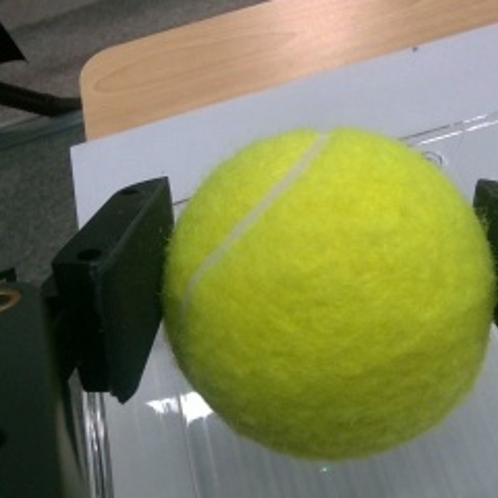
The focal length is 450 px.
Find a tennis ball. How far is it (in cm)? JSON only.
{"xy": [330, 270], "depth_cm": 7.8}
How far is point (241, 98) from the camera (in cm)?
25.5
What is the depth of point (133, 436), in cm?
17.5
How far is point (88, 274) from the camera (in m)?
0.07
